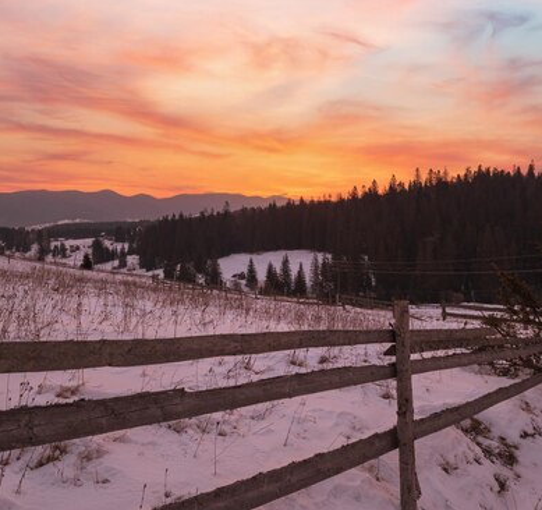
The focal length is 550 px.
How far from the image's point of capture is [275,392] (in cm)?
408

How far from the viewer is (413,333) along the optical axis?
5577mm

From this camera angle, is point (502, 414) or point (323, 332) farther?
point (502, 414)

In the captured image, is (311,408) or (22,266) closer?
(311,408)

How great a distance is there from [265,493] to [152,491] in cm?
111

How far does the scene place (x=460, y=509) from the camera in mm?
5606

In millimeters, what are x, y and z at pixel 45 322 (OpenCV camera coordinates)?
(-3746, 1130, 9151)

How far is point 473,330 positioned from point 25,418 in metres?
6.28

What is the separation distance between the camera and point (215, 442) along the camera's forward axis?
5589 mm

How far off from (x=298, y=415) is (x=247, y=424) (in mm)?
687

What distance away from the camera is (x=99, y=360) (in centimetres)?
298

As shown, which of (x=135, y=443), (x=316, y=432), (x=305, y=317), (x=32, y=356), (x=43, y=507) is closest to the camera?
(x=32, y=356)

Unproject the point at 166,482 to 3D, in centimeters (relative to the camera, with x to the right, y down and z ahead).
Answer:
(-89, 194, 468)

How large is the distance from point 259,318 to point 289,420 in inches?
259

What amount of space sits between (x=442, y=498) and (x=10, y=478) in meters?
4.09

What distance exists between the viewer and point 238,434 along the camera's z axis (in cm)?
596

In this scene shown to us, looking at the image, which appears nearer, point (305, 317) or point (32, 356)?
point (32, 356)

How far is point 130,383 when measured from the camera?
22.0 ft

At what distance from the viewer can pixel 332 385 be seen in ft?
15.1

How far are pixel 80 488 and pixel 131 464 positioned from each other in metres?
0.55

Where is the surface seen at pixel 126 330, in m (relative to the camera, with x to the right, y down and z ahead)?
(-2.51, 1.33, 9.56)

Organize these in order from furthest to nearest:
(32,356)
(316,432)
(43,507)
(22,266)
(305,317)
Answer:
(22,266) → (305,317) → (316,432) → (43,507) → (32,356)

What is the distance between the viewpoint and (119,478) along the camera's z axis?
4652mm
